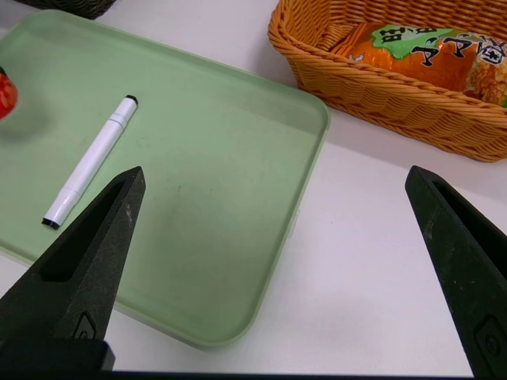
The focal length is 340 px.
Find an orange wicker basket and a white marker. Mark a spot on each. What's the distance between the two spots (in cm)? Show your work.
Orange wicker basket: at (477, 130), depth ≈ 29.7 cm
White marker: at (81, 177), depth ≈ 30.7 cm
Offset in the image plane ≈ 35.3 cm
Depth offset = 30.7 - 29.7 = 1.0 cm
Total distance = √(offset in the image plane² + depth offset²) = √(35.3² + 1.0²) = 35.3 cm
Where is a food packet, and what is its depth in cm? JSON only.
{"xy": [459, 59], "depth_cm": 30.8}
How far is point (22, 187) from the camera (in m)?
0.316
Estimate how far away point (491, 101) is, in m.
0.297
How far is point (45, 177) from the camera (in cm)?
32.1
